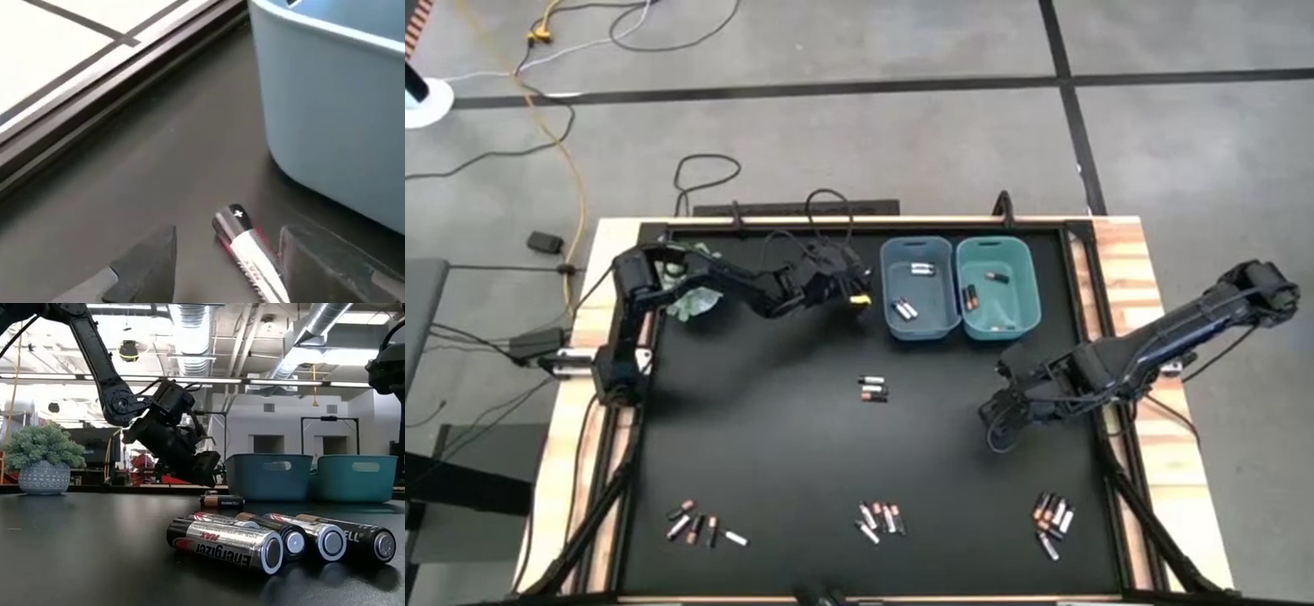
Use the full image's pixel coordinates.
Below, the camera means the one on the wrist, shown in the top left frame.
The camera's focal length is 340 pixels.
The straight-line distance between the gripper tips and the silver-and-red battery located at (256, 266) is 2.2 cm.
